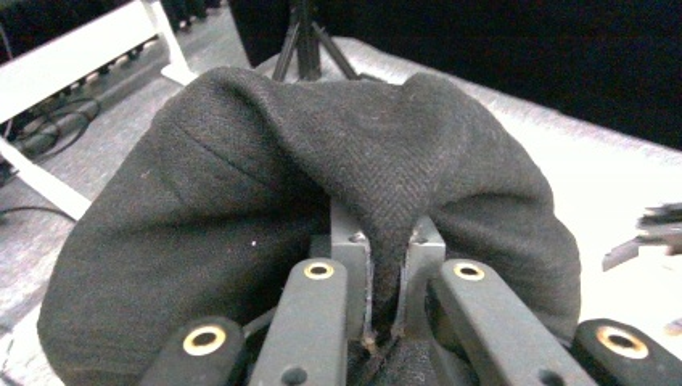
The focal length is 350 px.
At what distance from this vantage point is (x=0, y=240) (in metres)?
1.206

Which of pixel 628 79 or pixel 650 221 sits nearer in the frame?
pixel 650 221

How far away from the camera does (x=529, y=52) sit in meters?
1.221

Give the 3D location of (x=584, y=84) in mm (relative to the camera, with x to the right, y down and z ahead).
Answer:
(832, -373, 1184)

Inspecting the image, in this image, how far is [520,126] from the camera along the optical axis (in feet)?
4.219

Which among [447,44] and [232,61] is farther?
[232,61]

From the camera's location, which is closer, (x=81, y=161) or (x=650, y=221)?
(x=650, y=221)

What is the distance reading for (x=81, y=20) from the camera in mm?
1515

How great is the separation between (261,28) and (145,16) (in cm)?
48.8

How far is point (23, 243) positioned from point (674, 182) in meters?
2.166

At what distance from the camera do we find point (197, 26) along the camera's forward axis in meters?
2.073

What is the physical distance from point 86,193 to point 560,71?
179.3 centimetres

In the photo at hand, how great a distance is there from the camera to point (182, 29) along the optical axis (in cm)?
204.9

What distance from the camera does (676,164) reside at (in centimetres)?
114.5

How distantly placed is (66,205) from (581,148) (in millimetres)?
1832

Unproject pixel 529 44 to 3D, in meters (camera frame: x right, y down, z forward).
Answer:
(0.656, -0.519, 1.204)

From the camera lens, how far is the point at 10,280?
111.7 centimetres

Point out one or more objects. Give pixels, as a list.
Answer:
- cap (308, 200)
